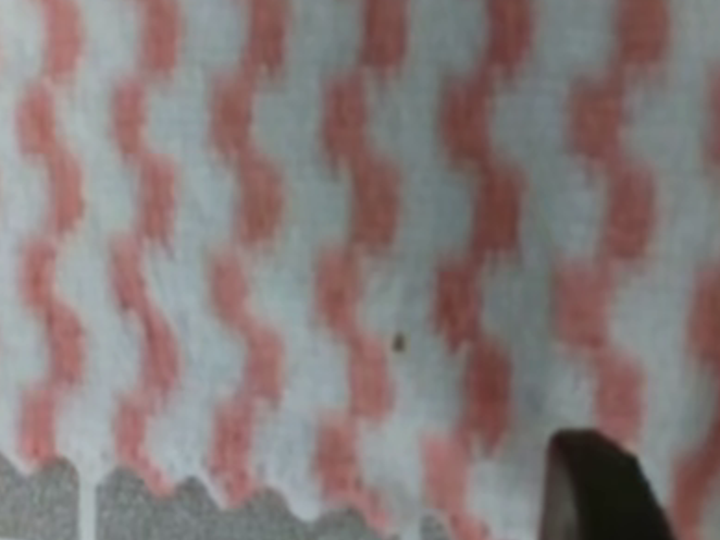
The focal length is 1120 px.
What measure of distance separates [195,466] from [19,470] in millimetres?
30

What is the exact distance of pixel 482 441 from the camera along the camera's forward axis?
0.137 metres

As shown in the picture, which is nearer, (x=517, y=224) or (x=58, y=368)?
(x=517, y=224)

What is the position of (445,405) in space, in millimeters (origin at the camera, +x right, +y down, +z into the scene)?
(10, 17, 138)

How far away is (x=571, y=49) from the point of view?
0.129m

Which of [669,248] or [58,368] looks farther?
[58,368]

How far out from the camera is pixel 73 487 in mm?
161

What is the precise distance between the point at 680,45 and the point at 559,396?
41mm

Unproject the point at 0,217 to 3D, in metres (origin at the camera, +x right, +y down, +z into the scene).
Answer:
(-0.051, -0.007, 0.156)

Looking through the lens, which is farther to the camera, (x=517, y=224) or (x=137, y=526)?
(x=137, y=526)

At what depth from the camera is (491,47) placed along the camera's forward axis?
13.1 cm

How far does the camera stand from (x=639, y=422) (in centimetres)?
13.1

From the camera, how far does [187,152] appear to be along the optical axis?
14.5cm

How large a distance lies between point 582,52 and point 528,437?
4.5cm

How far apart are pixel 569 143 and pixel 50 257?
0.072 meters

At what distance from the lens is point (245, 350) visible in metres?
0.146

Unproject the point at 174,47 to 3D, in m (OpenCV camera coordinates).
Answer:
(-0.024, -0.029, 0.144)

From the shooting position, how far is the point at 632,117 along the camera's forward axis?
0.128m

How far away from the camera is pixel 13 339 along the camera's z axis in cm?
15.8

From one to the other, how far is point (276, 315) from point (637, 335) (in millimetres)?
44
